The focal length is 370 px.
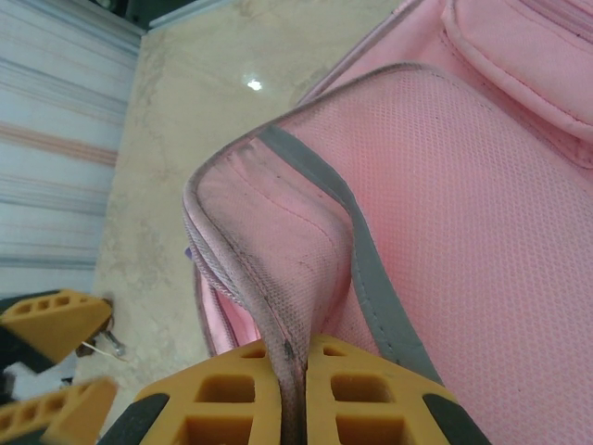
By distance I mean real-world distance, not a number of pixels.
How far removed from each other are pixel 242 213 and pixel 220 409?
62 millimetres

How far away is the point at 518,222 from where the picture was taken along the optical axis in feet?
0.486

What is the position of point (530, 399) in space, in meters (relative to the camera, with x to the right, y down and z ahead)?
(0.084, 0.064, 0.129)

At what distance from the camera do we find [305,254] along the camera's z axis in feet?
0.353

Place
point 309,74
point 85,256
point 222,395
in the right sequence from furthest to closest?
point 85,256 > point 309,74 > point 222,395

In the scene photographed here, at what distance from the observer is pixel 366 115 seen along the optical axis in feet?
0.570

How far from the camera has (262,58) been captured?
1.449 ft

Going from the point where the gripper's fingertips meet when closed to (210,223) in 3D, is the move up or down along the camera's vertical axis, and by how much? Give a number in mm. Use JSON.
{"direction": "up", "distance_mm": 33}

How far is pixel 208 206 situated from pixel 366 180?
3.29 inches

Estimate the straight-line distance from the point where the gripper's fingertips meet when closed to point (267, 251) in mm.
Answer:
28

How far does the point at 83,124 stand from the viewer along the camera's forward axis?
2.296 feet

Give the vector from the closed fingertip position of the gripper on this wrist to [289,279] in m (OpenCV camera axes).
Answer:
(-0.002, -0.018, 0.002)

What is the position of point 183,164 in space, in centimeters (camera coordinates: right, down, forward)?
(-16.1, -8.1, 53.3)

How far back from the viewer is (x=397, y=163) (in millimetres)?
166

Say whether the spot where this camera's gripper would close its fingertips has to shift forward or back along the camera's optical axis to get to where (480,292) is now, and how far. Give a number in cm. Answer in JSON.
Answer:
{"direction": "forward", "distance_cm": 5.1}

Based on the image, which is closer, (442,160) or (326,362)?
(326,362)

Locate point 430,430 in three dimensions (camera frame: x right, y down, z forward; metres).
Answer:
(0.020, 0.031, 0.054)

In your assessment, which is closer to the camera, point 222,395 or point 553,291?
point 222,395

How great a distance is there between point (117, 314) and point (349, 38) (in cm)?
56.1

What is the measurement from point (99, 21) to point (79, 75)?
10.7 cm

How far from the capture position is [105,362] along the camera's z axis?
0.632m

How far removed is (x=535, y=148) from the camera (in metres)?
0.157

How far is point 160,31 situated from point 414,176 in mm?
652

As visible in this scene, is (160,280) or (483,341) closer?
(483,341)

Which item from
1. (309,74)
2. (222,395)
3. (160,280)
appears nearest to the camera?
(222,395)

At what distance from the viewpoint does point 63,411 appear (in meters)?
0.193

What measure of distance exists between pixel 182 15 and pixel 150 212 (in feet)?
1.087
